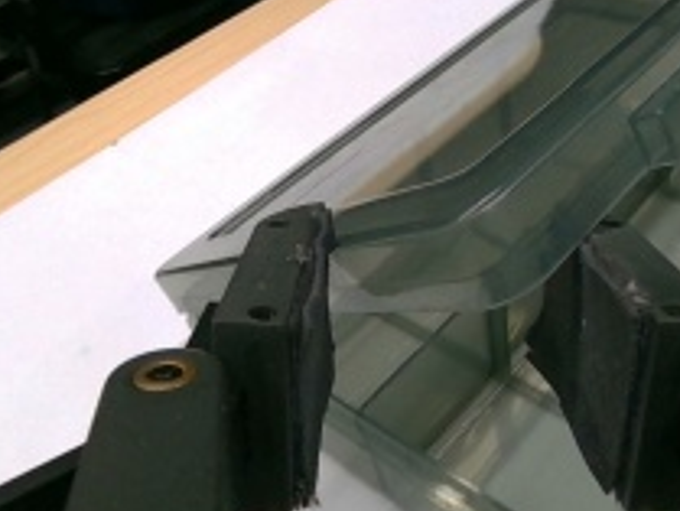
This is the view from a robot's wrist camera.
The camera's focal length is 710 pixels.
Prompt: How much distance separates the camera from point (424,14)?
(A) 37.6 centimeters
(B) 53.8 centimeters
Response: A

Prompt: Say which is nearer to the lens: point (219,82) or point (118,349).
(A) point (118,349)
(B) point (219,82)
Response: A

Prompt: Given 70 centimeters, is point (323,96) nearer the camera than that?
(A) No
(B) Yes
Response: B

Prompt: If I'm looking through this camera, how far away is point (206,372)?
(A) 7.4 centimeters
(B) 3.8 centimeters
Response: A

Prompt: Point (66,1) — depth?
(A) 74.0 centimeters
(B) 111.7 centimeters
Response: B

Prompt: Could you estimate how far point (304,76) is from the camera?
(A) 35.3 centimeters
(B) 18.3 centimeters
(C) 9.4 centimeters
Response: A

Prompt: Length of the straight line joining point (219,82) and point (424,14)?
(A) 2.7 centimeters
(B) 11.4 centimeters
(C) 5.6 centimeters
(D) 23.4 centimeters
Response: B

